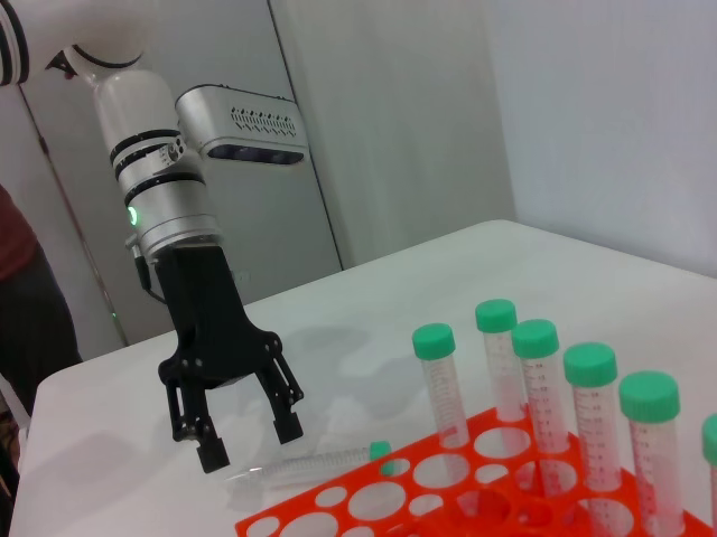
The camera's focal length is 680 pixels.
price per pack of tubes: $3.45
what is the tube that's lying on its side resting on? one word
table

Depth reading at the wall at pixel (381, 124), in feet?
5.0 feet

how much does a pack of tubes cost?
a pack of tubes costs $3.45.

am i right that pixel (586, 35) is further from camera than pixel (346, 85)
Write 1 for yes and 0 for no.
0

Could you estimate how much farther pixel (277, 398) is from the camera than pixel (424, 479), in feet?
0.4 feet

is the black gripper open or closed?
the gripper is open.

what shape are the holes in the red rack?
the holes are round.

